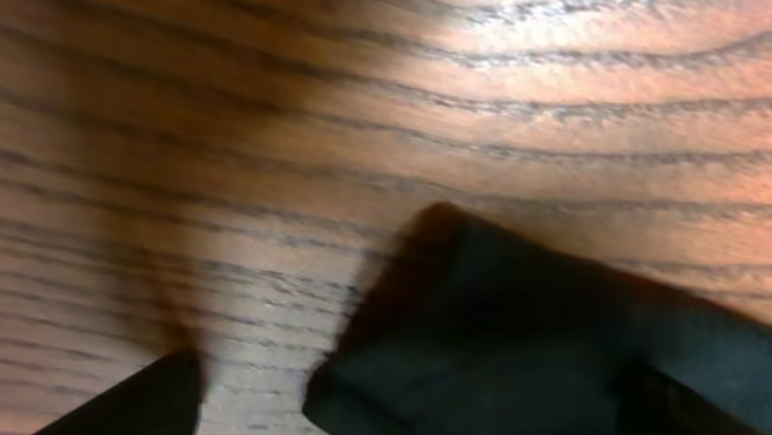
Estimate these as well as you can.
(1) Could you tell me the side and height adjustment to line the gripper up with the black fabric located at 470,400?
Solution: 12 mm right and 6 mm down.
